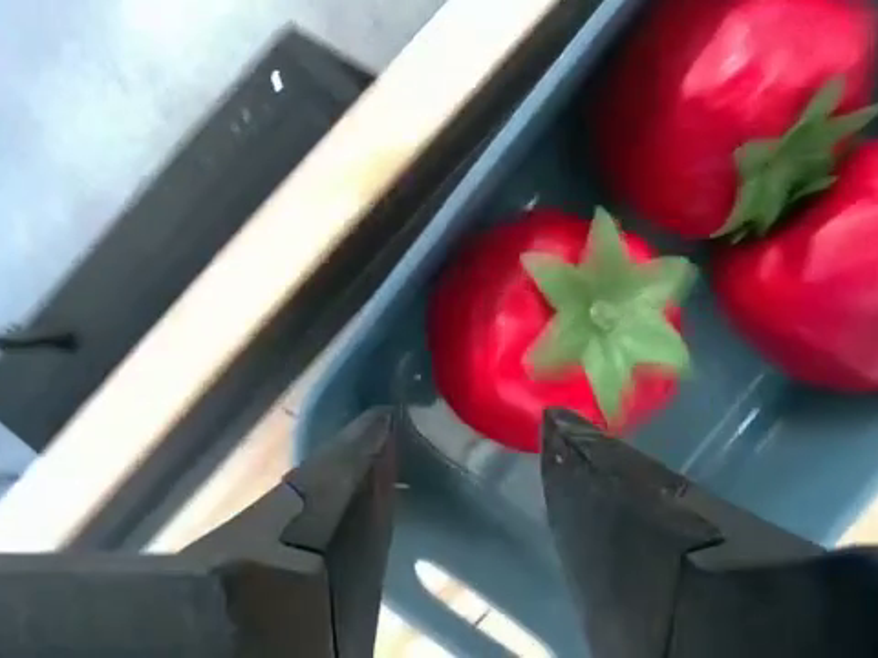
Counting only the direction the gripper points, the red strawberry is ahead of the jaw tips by 0.034 metres.
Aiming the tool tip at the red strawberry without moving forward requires 0.023 metres right and 0.005 metres up.
